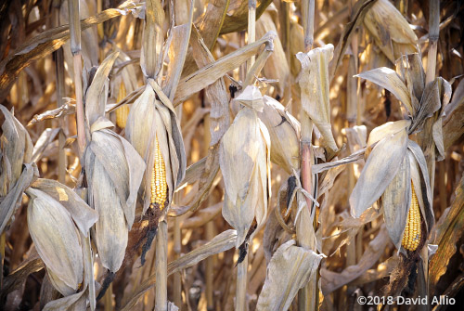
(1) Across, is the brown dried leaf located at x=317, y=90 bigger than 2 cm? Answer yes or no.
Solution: yes
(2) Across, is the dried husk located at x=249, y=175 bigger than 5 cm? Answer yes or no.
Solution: yes
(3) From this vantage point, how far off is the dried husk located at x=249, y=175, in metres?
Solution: 1.17 m from the camera.
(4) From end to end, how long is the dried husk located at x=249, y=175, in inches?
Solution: Somewhere around 9 in.
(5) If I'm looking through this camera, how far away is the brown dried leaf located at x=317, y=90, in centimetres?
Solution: That's 122 cm.
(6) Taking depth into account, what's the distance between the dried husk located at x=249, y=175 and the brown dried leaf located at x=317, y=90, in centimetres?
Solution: Around 17 cm, point to point.
